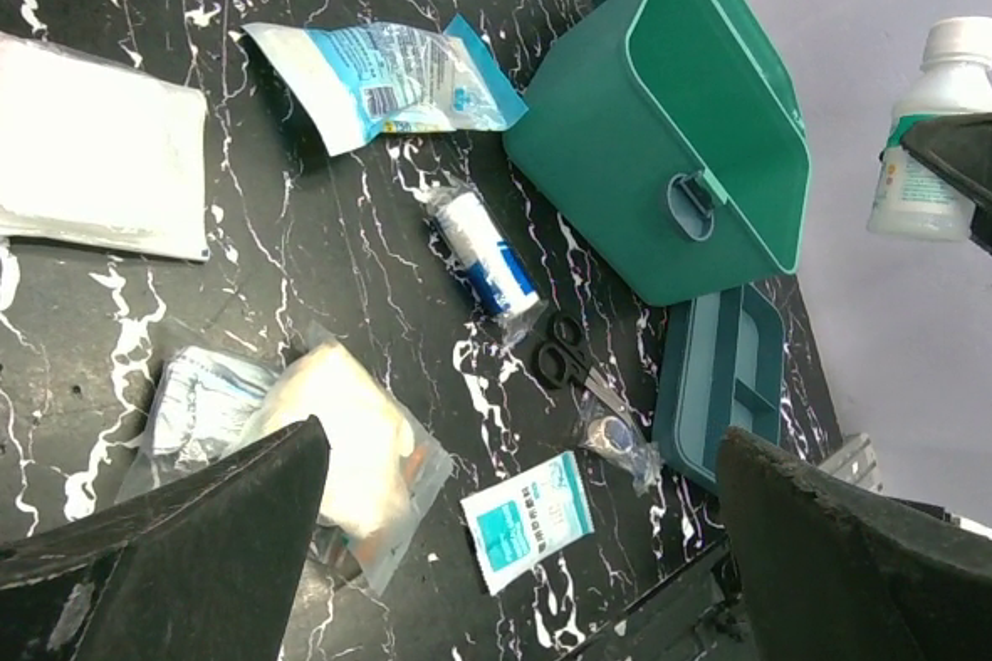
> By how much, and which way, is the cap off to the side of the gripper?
right: 202 mm
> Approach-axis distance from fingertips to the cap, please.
221 mm
